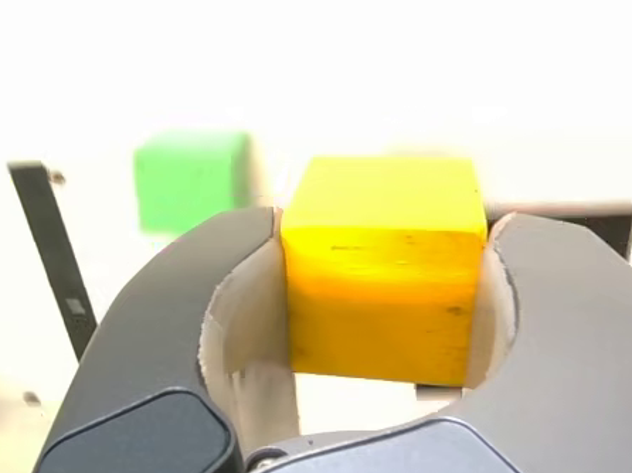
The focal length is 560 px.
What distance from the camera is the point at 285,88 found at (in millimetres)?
224

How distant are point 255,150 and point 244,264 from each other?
0.151m

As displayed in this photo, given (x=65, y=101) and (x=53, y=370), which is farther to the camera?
(x=53, y=370)

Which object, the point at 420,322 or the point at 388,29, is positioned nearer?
the point at 420,322

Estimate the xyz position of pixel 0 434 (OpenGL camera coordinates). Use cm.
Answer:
(-19.6, -12.3, -32.5)

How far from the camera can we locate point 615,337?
7.1 cm

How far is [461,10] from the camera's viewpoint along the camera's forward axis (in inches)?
8.15

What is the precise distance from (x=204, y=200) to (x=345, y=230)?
0.124 meters

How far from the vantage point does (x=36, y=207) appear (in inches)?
10.04

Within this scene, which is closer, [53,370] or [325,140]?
[325,140]

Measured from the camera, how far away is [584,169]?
229mm

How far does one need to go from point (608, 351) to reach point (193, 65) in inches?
7.64

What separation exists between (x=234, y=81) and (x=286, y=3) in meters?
0.036

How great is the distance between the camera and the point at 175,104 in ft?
0.754

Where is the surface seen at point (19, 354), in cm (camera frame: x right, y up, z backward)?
(-16.6, -6.6, -29.6)

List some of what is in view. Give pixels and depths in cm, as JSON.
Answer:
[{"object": "yellow cube", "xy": [386, 269], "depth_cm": 9.9}]

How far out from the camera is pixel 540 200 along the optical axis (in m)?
0.239

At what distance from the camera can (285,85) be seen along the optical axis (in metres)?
0.224
